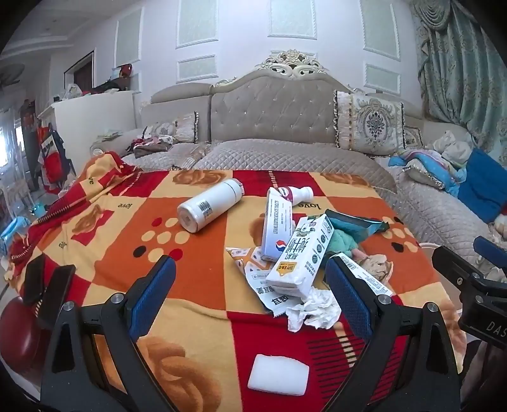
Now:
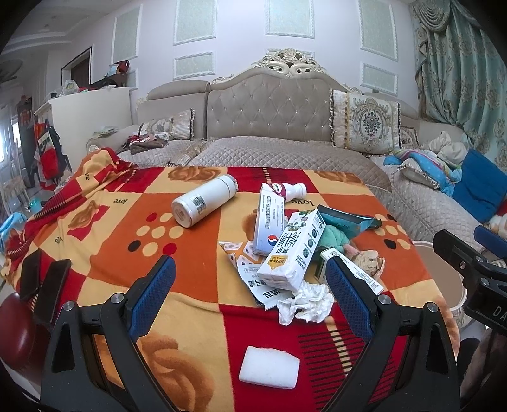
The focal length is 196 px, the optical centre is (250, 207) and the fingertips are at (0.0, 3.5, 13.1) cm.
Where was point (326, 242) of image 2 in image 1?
[334, 247]
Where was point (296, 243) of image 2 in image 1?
[305, 249]
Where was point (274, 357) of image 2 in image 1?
[283, 364]
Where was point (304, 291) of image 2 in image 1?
[313, 297]
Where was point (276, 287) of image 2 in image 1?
[285, 294]
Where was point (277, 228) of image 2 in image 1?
[285, 234]
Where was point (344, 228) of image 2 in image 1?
[352, 232]
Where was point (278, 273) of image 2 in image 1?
[287, 280]
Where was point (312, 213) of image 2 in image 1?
[321, 218]
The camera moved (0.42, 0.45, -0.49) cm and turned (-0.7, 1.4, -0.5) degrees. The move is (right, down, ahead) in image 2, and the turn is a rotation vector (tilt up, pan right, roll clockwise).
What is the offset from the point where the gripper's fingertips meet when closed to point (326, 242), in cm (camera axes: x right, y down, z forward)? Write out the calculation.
Same point in image 1: (334, 247)
Lens distortion: small
Without the rotation = (334, 247) rotated by (0.7, -1.4, 0.5) degrees = (328, 245)
Disparity in y = 245 - 242 = 3 px, too small to triangulate
Depth ≈ 27.3 cm
Right of the camera ≈ 11.2 cm
Down from the camera ≈ 5.2 cm
From the fingertips = (right, down, depth) - fingertips = (11.2, 5.2, 27.3) - (0.0, 3.5, 13.1) = (11.2, 1.7, 14.2) cm
Between the fingers? no
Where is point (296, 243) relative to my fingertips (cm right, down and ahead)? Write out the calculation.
Same point in image 1: (305, 249)
Lens distortion: small
Without the rotation = (305, 249) rotated by (0.7, -1.4, 0.5) degrees = (299, 247)
Disparity in y = 247 - 243 = 4 px, too small to triangulate
Depth ≈ 23.8 cm
Right of the camera ≈ 5.8 cm
Down from the camera ≈ 4.6 cm
From the fingertips = (right, down, depth) - fingertips = (5.8, 4.6, 23.8) - (0.0, 3.5, 13.1) = (5.8, 1.1, 10.7) cm
Between the fingers? no
